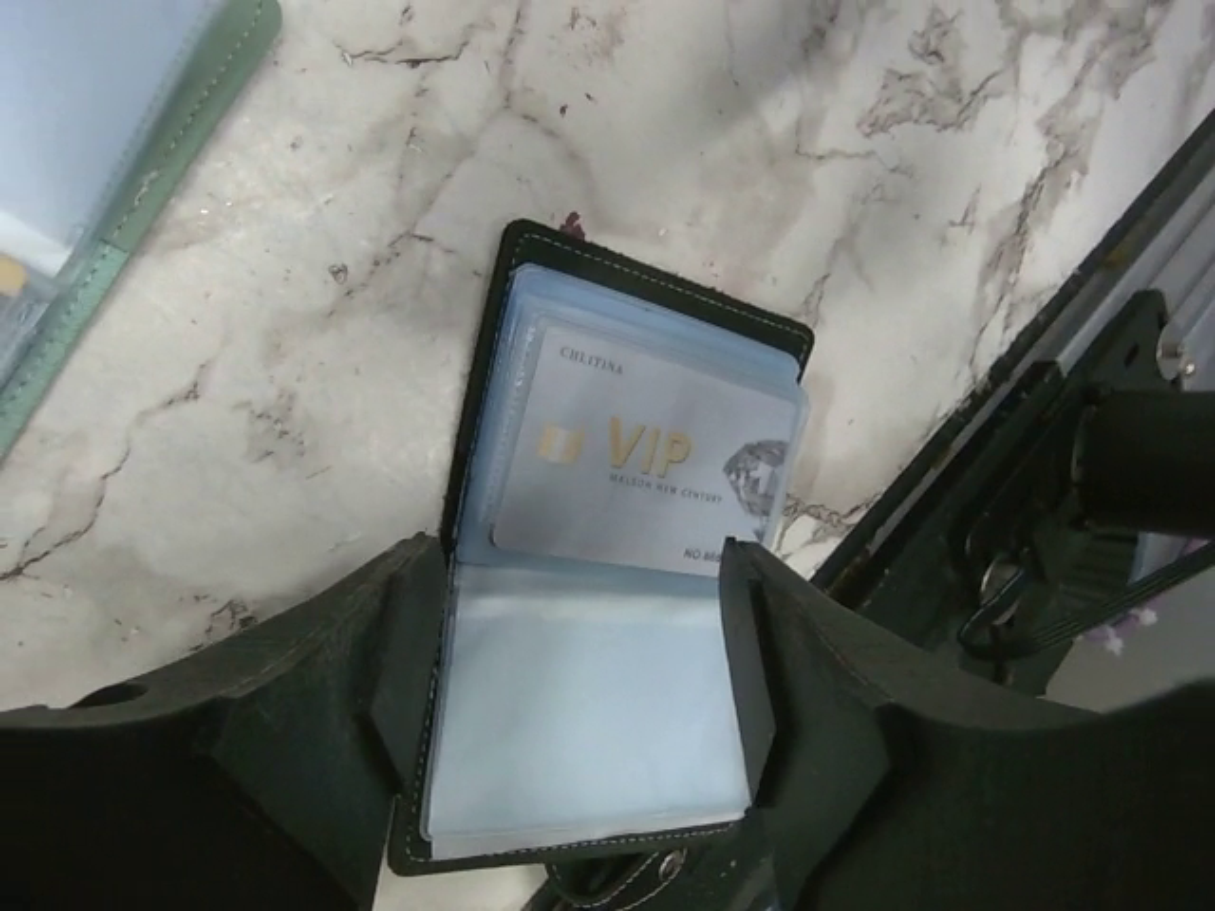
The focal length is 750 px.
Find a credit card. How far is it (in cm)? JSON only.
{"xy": [648, 460], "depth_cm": 19.2}
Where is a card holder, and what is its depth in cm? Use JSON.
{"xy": [576, 731], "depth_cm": 19.0}
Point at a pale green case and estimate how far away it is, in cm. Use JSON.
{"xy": [238, 29], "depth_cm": 14.0}
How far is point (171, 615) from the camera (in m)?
0.149
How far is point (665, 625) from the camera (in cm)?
20.9
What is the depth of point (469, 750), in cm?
17.6
